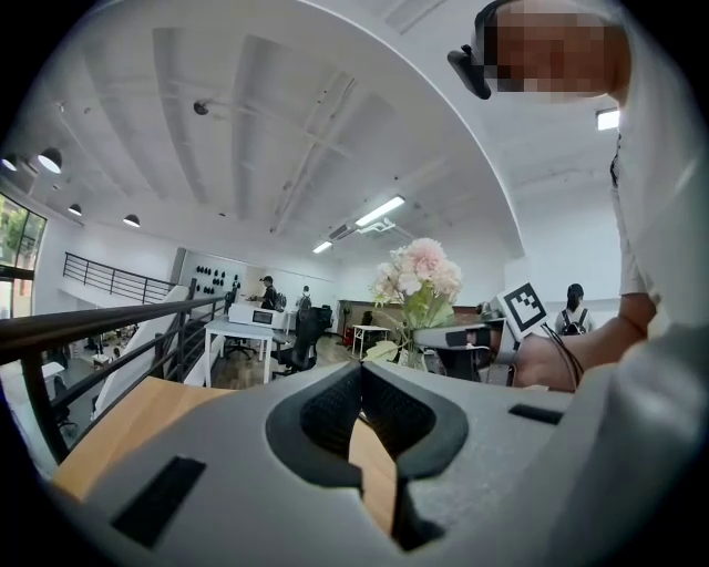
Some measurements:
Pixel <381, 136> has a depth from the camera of 6.0ft.
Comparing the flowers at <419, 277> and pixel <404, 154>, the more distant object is pixel <404, 154>.
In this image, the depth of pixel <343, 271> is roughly 20.4ft.
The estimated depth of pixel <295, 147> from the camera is 7.1ft.
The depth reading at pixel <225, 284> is 18.1ft.
